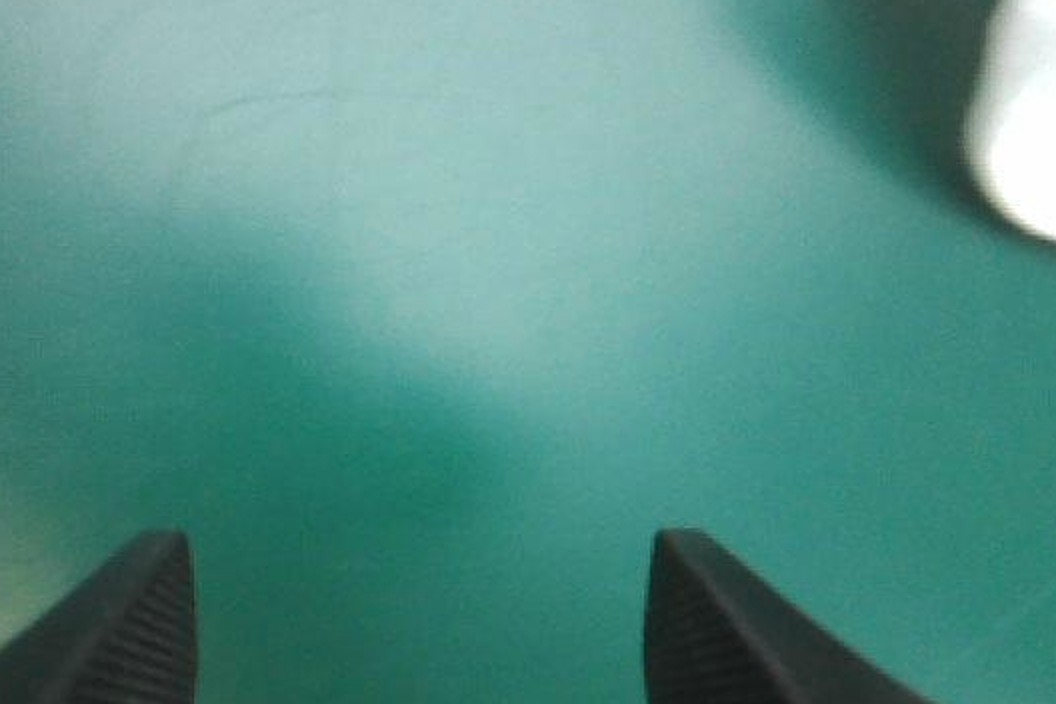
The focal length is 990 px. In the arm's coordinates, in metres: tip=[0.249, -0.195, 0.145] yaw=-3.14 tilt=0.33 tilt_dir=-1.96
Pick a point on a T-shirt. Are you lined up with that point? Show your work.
T-shirt: at (1033, 111)
Where the gripper would land: (380, 483)
Error right in the image ≈ 0.128 m
Error up in the image ≈ 0.068 m
Image right, in the arm's axes = (cos(yaw), sin(yaw)) = (cos(-3.14), sin(-3.14)) = (-1.000, -0.002)
Image up, in the arm's axes = (-sin(yaw), cos(yaw)) = (0.002, -1.000)
Move = error right × image right + error up × image up = 0.128 × (-1.000, -0.002) + 0.068 × (0.002, -1.000) = (-0.128, -0.068) m
Target = tip + move = (0.249, -0.195) + (-0.128, -0.068) = (0.121, -0.263) m
Length of the move = √((-0.128)² + (-0.068)²) = 0.145 m
Lined up (within 0.02 m)? 0.145 ≥ 0.02, so no
